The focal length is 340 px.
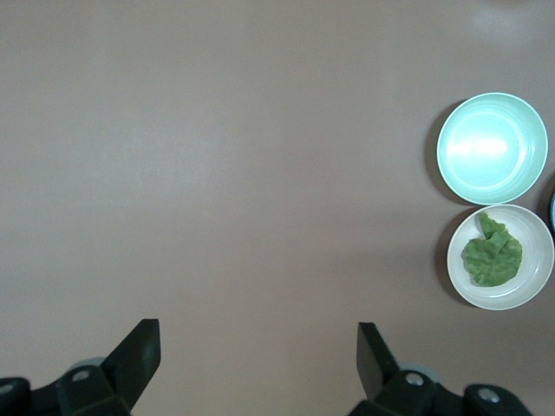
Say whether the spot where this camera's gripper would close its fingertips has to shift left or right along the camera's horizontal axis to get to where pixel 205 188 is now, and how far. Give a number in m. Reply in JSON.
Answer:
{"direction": "left", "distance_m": 0.129}

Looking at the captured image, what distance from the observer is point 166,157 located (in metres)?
0.618

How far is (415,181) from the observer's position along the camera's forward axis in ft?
2.043

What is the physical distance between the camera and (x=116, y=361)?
117 mm

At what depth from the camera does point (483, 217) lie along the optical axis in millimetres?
614

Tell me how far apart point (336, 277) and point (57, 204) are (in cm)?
54.2

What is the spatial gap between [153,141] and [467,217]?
58.9 centimetres

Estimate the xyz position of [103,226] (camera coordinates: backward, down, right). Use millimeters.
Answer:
(-630, 28, -333)

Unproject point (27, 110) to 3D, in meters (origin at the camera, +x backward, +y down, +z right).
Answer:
(-0.609, -0.185, -0.463)

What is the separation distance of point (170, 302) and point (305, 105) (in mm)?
451

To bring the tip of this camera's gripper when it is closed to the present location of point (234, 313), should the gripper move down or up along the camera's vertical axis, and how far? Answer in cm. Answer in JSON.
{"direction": "down", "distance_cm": 13.3}

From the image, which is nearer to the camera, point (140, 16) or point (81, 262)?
point (140, 16)

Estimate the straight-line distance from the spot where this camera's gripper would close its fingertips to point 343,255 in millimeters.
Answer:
489

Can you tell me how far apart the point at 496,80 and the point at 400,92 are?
0.178 m

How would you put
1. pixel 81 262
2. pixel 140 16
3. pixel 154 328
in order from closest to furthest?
pixel 154 328 < pixel 140 16 < pixel 81 262

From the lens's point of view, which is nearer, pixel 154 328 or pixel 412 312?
pixel 154 328

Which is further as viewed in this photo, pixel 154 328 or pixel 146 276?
pixel 146 276

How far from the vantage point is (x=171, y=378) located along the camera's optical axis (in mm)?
657

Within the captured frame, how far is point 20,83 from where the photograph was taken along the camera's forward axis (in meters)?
0.605

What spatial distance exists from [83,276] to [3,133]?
0.300 meters

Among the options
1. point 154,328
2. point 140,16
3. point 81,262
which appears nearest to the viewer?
point 154,328

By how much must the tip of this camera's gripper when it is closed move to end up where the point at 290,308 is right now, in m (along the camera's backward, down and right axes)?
(-0.480, 0.124, 0.031)

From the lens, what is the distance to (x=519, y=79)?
60.8 centimetres

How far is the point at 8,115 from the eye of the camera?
0.610 meters

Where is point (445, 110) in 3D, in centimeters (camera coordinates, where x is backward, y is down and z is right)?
(-61.2, -18.6, 30.2)

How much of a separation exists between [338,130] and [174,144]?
11.87 inches

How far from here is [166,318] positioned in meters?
0.646
